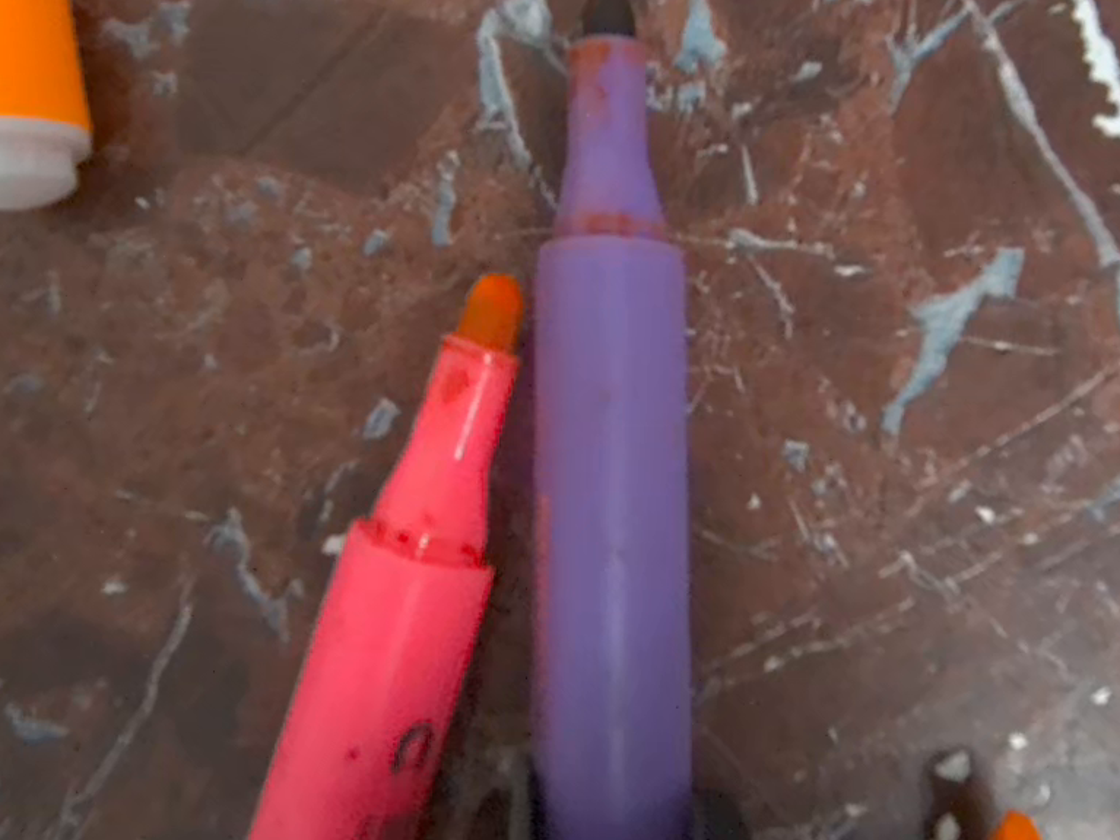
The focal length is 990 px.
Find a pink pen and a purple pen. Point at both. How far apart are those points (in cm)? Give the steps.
Pink pen: pixel (376, 710), depth ~ 9.1 cm
Purple pen: pixel (609, 484), depth ~ 8.8 cm
Gap across the image ~ 3.0 cm
Depth gap = 9.1 - 8.8 = 0.3 cm
Distance = sqrt(gap across the image**2 + depth gap**2) = sqrt(3.0**2 + 0.3**2) = 3.0 cm
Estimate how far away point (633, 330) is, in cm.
9.0
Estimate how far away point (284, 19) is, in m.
0.113
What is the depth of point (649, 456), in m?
0.089
